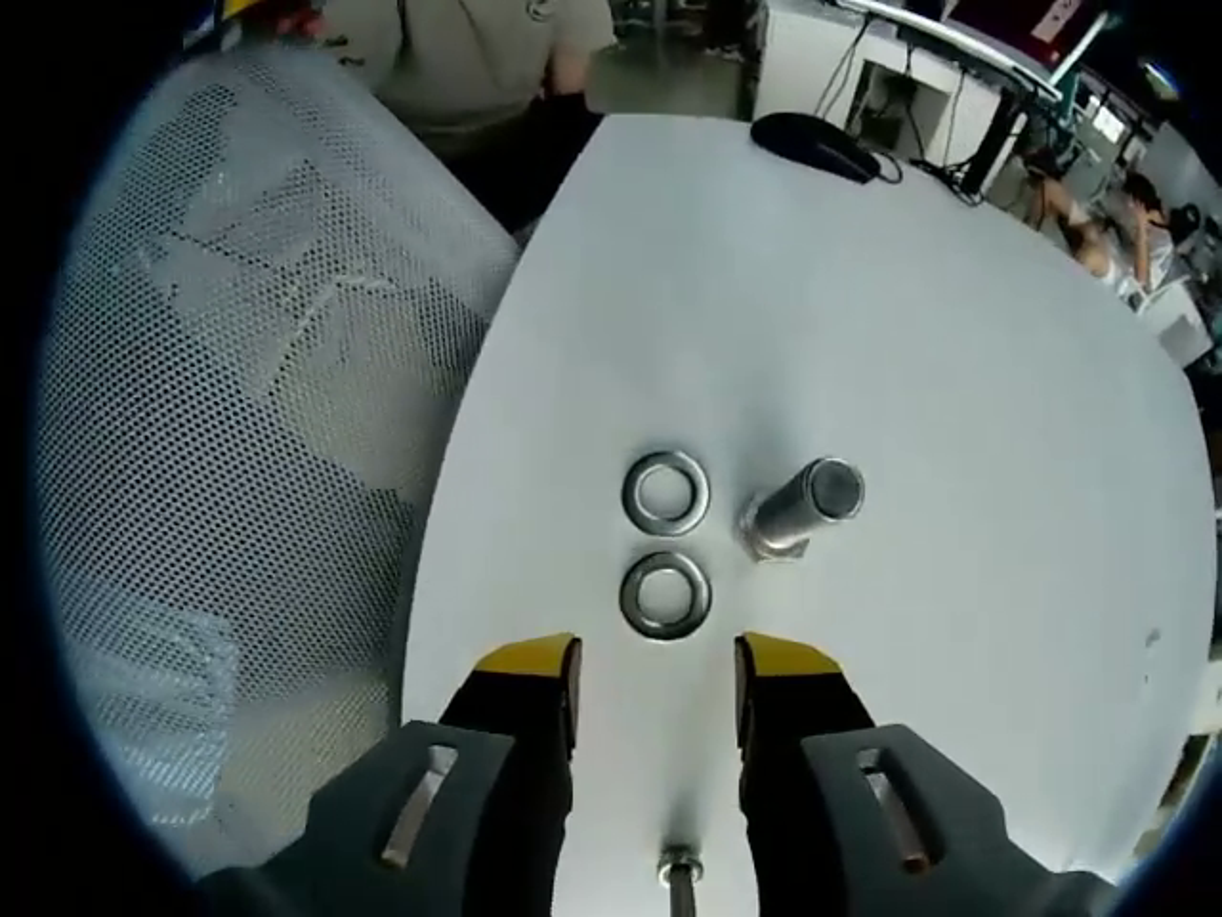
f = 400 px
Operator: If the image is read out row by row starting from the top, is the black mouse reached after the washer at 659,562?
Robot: no
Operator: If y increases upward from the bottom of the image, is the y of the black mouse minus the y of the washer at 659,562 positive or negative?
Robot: positive
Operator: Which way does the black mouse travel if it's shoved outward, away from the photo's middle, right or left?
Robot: right
